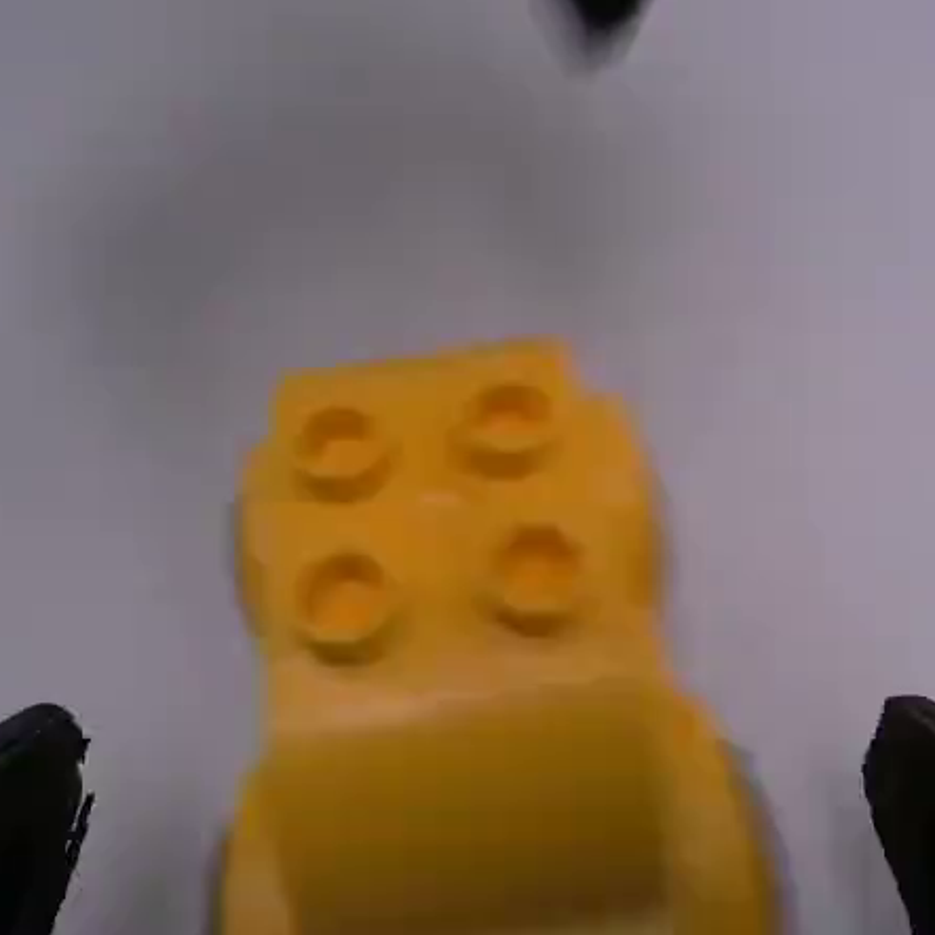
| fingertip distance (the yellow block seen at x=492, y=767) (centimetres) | 1 |
